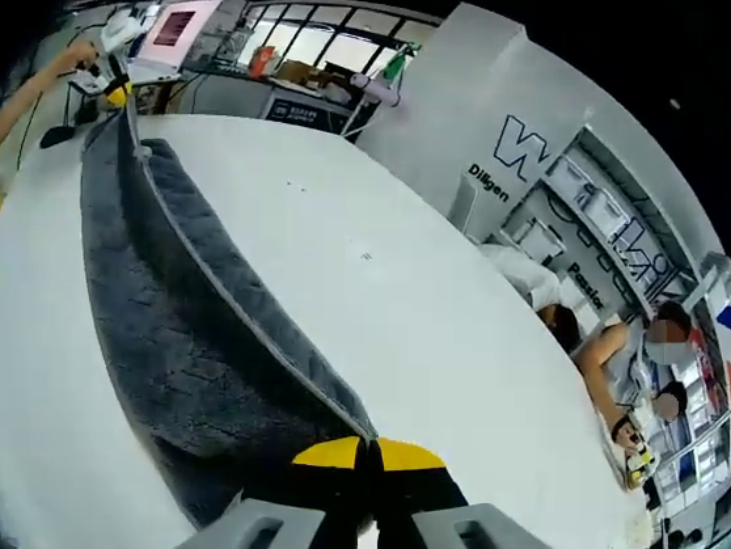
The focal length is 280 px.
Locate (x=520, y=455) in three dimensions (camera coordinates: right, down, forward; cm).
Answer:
(24.5, 27.5, 31.2)

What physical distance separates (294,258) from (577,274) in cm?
257.4

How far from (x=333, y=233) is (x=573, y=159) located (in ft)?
7.94

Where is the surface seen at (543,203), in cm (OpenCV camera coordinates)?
(156.3, -67.7, 203.9)

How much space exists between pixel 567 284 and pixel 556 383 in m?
1.47

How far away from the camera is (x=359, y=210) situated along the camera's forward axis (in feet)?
2.01

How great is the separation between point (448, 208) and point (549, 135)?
1269mm

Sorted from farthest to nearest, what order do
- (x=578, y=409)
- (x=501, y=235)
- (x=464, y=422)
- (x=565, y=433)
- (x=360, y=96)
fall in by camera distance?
(x=360, y=96)
(x=501, y=235)
(x=578, y=409)
(x=565, y=433)
(x=464, y=422)

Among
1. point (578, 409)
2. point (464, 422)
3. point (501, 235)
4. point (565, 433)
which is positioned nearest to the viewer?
point (464, 422)

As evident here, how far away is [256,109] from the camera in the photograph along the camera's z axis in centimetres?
178.0

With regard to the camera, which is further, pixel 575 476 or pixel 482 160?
pixel 482 160

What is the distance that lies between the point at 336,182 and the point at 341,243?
27.0 cm

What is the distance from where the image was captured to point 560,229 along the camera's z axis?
6.563ft

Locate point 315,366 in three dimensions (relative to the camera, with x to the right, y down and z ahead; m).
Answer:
(-0.050, 0.089, 0.255)

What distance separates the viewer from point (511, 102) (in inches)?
76.18

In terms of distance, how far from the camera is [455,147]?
234.9 centimetres

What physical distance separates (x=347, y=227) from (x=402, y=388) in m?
0.32

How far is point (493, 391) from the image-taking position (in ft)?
1.29

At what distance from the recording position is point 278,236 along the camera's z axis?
397 millimetres

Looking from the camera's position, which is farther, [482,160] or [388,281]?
[482,160]

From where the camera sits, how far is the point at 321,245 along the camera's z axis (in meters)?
0.43

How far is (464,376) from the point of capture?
14.98 inches

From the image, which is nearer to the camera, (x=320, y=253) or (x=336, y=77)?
(x=320, y=253)
